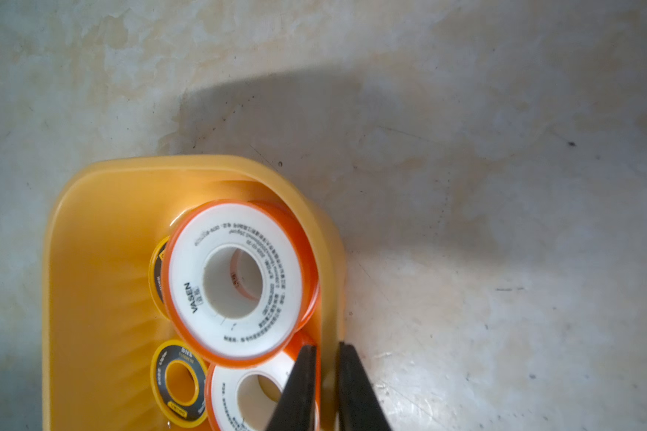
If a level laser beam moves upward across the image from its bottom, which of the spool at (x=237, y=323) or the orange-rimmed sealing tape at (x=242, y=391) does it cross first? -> the orange-rimmed sealing tape
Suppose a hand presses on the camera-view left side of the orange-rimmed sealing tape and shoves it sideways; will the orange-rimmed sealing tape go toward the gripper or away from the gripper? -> toward the gripper
